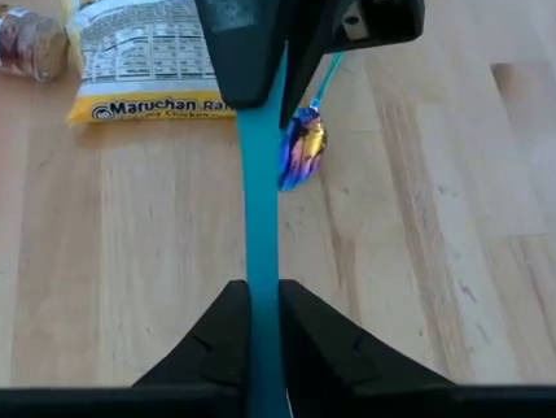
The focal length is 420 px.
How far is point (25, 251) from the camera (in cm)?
24.8
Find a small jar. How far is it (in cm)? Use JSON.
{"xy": [16, 40], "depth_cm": 25.8}
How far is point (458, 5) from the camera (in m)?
0.325
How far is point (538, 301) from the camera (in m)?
0.248
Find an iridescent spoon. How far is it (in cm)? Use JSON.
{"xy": [301, 144], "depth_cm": 25.8}
